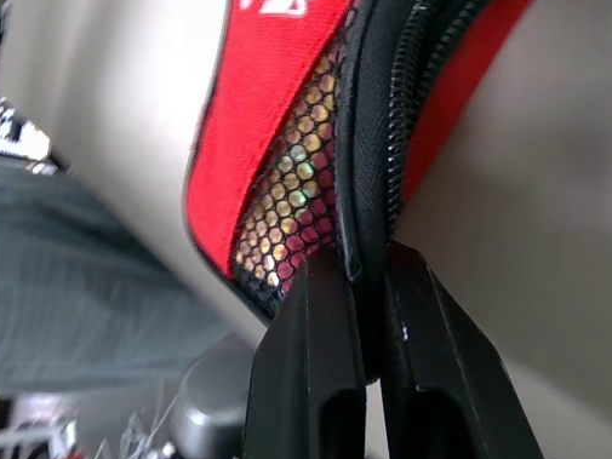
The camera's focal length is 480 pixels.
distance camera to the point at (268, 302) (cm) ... 11
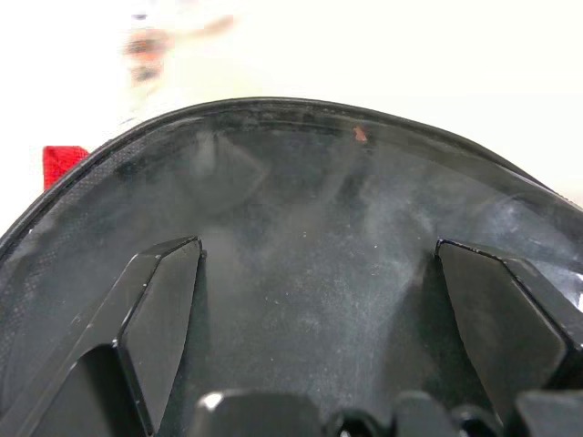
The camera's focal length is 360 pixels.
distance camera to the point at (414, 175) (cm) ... 12
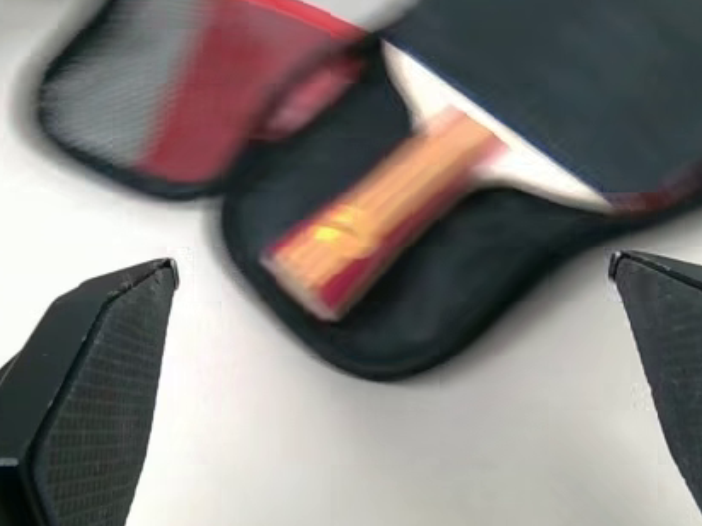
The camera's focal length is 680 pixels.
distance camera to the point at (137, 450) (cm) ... 9
